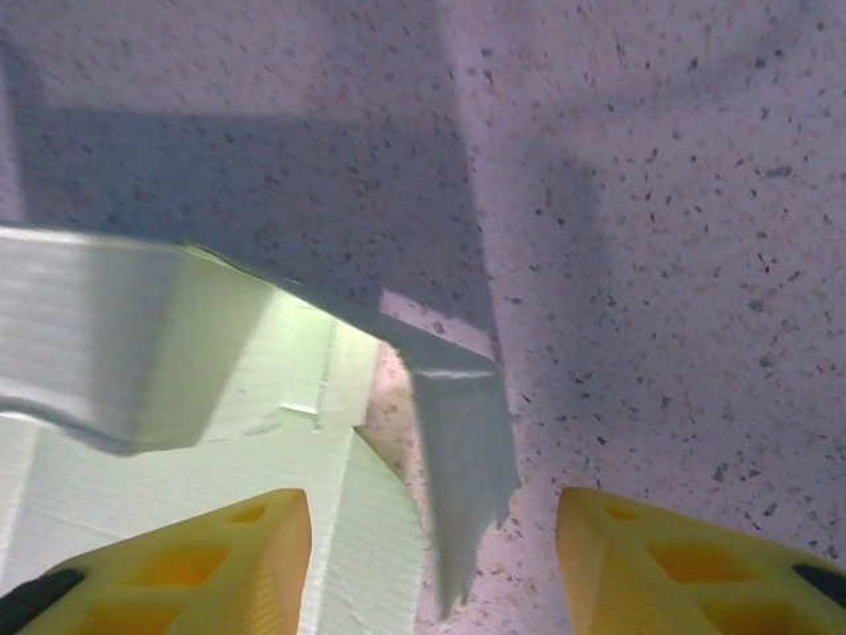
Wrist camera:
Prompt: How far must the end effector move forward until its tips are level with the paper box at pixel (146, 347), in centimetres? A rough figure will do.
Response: about 1 cm

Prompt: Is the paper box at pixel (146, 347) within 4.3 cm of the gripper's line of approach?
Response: no

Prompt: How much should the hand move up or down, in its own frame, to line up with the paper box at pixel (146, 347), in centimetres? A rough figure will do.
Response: up 3 cm

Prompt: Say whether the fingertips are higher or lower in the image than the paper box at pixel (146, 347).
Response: lower

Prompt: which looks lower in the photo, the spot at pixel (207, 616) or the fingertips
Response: the spot at pixel (207, 616)

